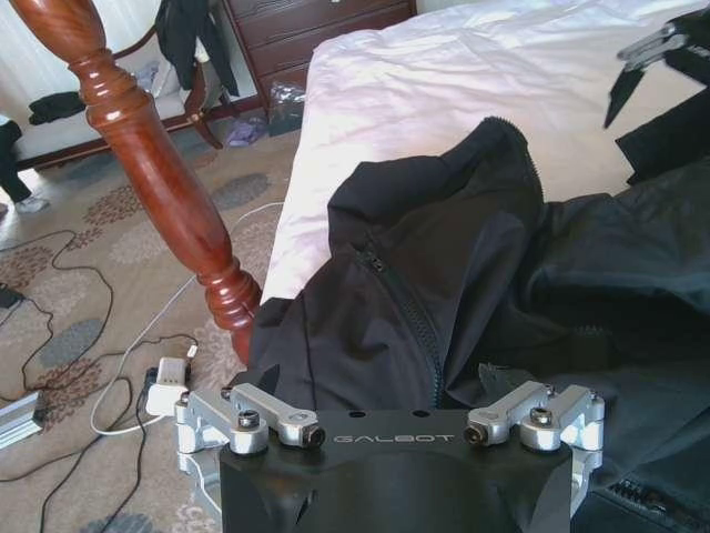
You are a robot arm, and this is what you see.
The point at column 184, row 60 is at a depth of 258.8 cm.
The distance between the lens and the point at column 275, row 96 is 299.0 cm.
The distance from the point at column 79, row 505 to the point at column 377, row 185 is 116.6 cm.
The range from the camera to the point at column 377, row 185 is 51.4 cm.
Looking through the camera, the point at column 79, row 505 is about 110.2 cm away.
